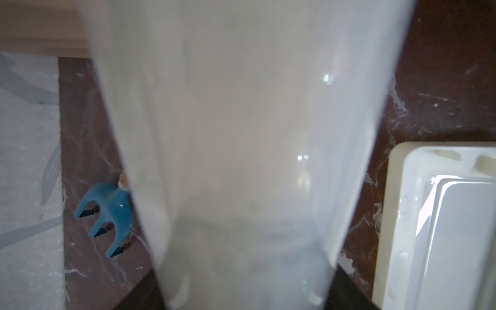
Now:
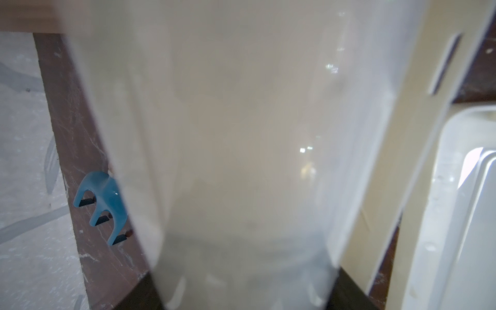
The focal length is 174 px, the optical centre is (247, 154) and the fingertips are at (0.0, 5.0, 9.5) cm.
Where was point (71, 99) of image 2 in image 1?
[86, 114]
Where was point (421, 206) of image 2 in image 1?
[393, 219]
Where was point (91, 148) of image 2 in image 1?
[99, 161]
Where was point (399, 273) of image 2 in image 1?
[380, 278]
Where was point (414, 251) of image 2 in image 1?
[390, 258]
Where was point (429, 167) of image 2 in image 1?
[397, 188]
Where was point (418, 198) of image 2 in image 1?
[390, 212]
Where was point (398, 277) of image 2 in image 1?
[379, 282]
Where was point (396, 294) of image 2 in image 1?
[378, 298]
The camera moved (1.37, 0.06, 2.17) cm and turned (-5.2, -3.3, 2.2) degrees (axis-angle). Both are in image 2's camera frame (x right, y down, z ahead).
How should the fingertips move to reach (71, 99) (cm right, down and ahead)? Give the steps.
Match in image 1: (86, 114)
Lens distortion: small
With the camera's turn undone = (86, 114) rotated by (5.2, 3.3, -2.2) degrees = (99, 105)
Disparity in x = 99 − 71 = 28 px
Pixels from centre = 99 − 247 = -148 px
Depth = (focal length × move right − pixels from centre × move ahead) ÷ disparity = (174 × 1.37 − (-148) × 2.17) ÷ 28 = (238.38 − (-321.16)) ÷ 28 = 559.54 ÷ 28 = 20.0 cm
Right of the camera ≈ -20.3 cm
Down from the camera ≈ -6.0 cm
From the fingertips = (right, down, depth) − fingertips = (-20.3, -6.0, 20.0) − (0.0, 5.0, 9.5) = (-20.3, -11.0, 10.5) cm
Is that point where the fingertips would close? no
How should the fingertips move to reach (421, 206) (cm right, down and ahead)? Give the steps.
Match in image 1: (393, 219)
Lens distortion: small
With the camera's turn undone = (393, 219) rotated by (5.2, 3.3, -2.2) degrees = (409, 199)
Disparity in x = 409 − 421 = -12 px
Pixels from centre = 409 − 247 = 162 px
Depth = (focal length × move right − pixels from centre × move ahead) ÷ disparity = (174 × 1.37 − 162 × 2.17) ÷ (-12) = (238.38 − 351.54) ÷ (-12) = -113.16 ÷ (-12) = 9.4 cm
Right of the camera ≈ 9.5 cm
Down from the camera ≈ 2.7 cm
From the fingertips = (right, down, depth) − fingertips = (9.5, 2.7, 9.4) − (0.0, 5.0, 9.5) = (9.5, -2.3, -0.1) cm
Is that point where the fingertips would close? no
